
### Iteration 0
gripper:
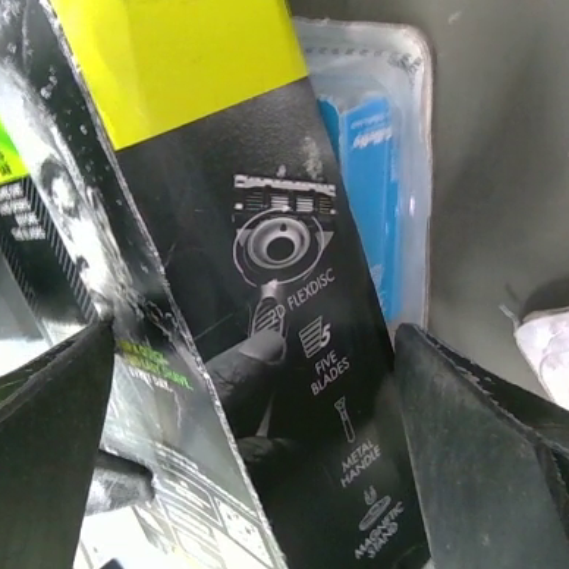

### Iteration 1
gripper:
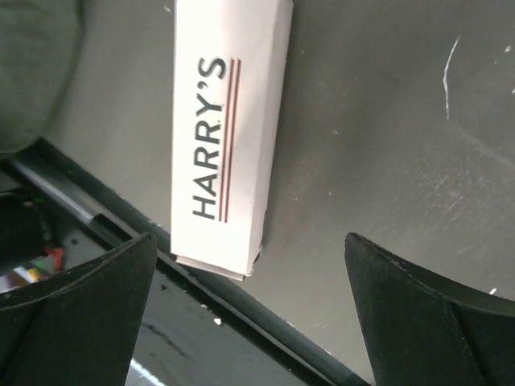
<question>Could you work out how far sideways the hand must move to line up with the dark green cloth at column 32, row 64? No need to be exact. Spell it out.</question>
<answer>Left: sixteen centimetres.</answer>
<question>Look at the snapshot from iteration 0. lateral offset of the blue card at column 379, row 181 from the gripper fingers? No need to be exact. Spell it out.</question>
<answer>Right: three centimetres.</answer>
